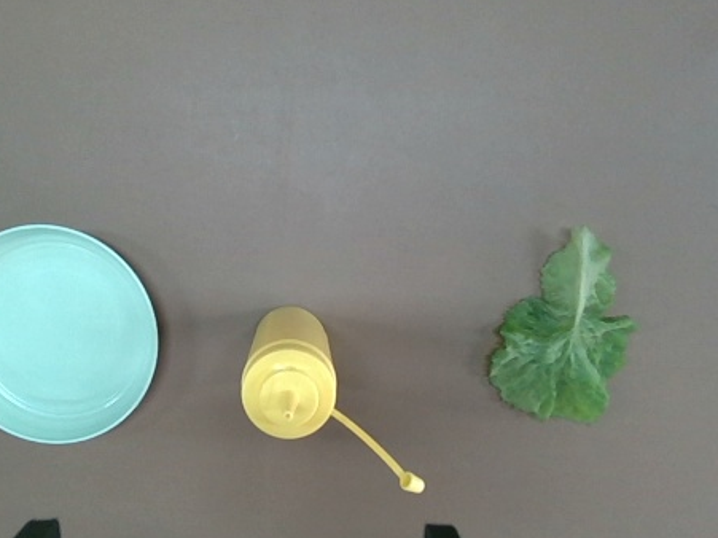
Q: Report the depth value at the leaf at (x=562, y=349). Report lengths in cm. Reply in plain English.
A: The depth of the leaf at (x=562, y=349) is 53.4 cm.
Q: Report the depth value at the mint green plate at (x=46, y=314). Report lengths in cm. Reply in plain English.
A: The depth of the mint green plate at (x=46, y=314) is 55.7 cm.
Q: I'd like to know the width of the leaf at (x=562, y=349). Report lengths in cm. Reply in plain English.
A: The width across the leaf at (x=562, y=349) works out to 10.4 cm.
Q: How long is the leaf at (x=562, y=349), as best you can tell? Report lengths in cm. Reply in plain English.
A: The true length of the leaf at (x=562, y=349), not its pixel size, is 16.0 cm.
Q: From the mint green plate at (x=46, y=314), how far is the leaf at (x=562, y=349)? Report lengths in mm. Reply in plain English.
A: Measured point to point, the mint green plate at (x=46, y=314) and the leaf at (x=562, y=349) are 459 mm apart.
